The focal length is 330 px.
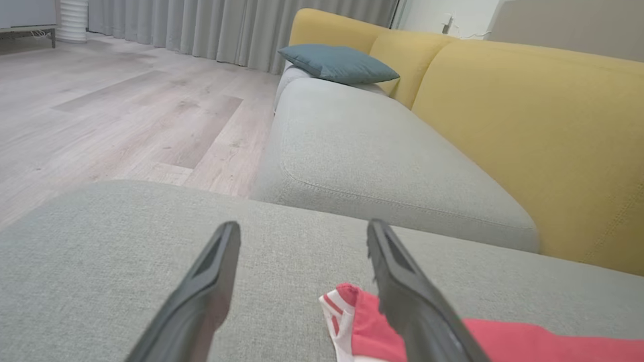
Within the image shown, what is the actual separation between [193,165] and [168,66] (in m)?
1.891

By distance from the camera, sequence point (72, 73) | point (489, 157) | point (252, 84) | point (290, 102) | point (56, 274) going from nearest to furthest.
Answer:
point (56, 274)
point (489, 157)
point (290, 102)
point (72, 73)
point (252, 84)

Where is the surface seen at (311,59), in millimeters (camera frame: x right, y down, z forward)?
(-52, -586, 1619)

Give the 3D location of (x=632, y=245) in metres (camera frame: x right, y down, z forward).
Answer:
(0.560, 0.116, 0.595)

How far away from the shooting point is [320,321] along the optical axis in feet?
0.800

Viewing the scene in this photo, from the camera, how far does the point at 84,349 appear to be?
181mm

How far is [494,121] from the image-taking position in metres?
0.963

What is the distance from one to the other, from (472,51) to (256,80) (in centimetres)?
216.1

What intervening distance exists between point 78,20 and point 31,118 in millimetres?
1909

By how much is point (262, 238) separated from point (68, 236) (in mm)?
174

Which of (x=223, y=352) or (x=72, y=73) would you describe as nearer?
(x=223, y=352)

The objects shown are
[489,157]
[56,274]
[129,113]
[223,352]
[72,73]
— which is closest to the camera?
[223,352]

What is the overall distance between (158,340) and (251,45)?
375.7cm

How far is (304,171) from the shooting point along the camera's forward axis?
600 mm

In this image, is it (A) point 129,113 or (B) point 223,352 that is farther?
(A) point 129,113

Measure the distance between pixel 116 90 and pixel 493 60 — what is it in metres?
1.858

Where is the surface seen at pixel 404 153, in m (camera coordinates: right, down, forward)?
(0.179, -0.059, 0.737)

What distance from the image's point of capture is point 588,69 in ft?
2.436

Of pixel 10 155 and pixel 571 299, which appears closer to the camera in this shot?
pixel 571 299

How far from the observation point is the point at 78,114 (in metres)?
1.373

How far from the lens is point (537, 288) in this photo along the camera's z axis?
363mm

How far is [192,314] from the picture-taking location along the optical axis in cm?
6.7

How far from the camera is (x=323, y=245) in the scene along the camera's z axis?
343 millimetres
